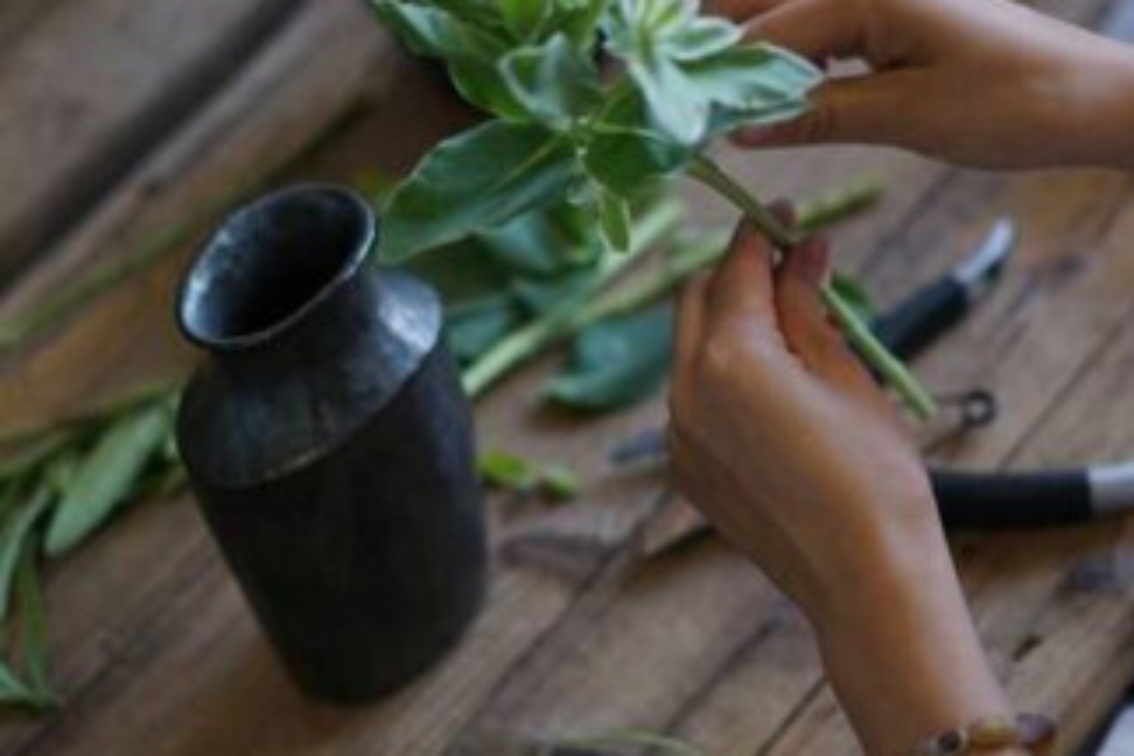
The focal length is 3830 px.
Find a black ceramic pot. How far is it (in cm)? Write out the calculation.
Pixel: (330, 442)
Edges: (274, 194), (386, 691)
Size in pixels = √((386 - 274)² + (691 - 194)²) = 509 px
Actual size ≈ 18.3 cm
Depth = focal length · actual size / size in pixels = 3830 · 18.3 / 509 = 137.7 cm
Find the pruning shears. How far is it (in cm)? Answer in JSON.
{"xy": [978, 407], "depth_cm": 147.4}
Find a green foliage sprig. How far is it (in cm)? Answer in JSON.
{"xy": [586, 78], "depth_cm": 126.4}
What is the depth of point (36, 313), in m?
1.592
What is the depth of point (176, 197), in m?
1.627
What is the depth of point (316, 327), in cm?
134.0
